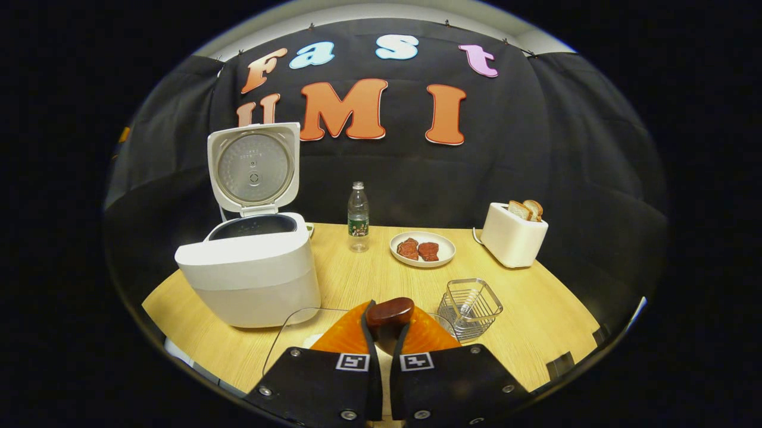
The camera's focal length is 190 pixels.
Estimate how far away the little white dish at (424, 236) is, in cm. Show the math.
True size ≈ 19.9 cm
Edge pixels: (390, 247), (455, 251)
Size in pixels = sqrt((455 - 390)^2 + (251 - 247)^2) = 65 px
Distance = focal length * true size / size in pixels = 190 * 19.9 / 65 = 58.2 cm
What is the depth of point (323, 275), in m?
0.426
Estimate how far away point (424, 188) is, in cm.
72.1
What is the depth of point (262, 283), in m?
0.200
